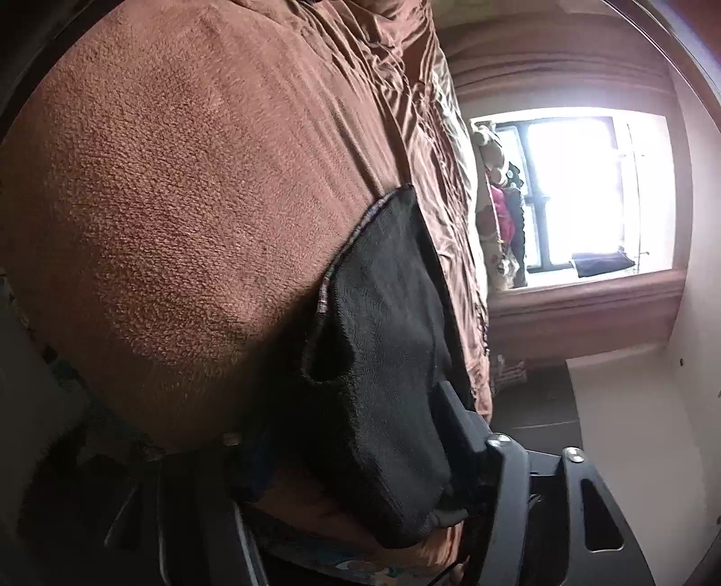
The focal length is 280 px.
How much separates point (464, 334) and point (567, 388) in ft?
5.92

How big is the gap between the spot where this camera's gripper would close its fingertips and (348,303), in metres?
0.04

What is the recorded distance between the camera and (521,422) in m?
1.65

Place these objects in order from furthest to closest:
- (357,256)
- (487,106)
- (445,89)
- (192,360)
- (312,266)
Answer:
(487,106), (445,89), (357,256), (312,266), (192,360)

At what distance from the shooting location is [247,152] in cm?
9.6

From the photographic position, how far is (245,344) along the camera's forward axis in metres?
0.09

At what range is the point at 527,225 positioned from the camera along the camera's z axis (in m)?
2.25

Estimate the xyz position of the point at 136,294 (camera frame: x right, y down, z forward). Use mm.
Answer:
(-60, -5, 55)

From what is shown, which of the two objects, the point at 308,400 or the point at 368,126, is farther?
the point at 368,126

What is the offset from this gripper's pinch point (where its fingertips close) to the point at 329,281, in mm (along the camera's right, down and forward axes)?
(-16, -50, 3)

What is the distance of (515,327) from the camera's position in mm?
1761

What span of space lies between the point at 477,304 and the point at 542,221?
1.96 meters

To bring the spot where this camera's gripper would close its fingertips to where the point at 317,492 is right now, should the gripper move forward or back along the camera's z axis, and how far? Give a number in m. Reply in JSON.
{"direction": "back", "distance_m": 0.021}

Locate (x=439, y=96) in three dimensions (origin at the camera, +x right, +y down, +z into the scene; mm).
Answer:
(274, -778, 741)

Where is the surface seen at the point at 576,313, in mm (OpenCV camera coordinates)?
(1539, 12, 1553)

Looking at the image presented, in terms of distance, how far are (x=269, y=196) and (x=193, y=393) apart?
8.5cm

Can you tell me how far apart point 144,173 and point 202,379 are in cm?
6.6

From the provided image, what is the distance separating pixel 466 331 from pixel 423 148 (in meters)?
0.44

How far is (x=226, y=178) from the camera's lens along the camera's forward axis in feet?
0.28

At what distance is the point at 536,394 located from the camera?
176.9cm

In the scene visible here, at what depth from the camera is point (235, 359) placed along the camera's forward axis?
0.277 feet

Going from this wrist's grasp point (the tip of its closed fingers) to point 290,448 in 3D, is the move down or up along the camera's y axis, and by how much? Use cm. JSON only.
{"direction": "down", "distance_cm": 2.1}

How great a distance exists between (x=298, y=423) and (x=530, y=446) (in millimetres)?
2013

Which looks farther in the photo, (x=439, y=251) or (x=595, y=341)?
(x=595, y=341)

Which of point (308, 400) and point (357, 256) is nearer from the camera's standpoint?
point (308, 400)

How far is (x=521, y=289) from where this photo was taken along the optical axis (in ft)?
5.62

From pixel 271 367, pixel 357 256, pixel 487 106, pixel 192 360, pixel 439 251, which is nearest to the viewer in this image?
pixel 192 360
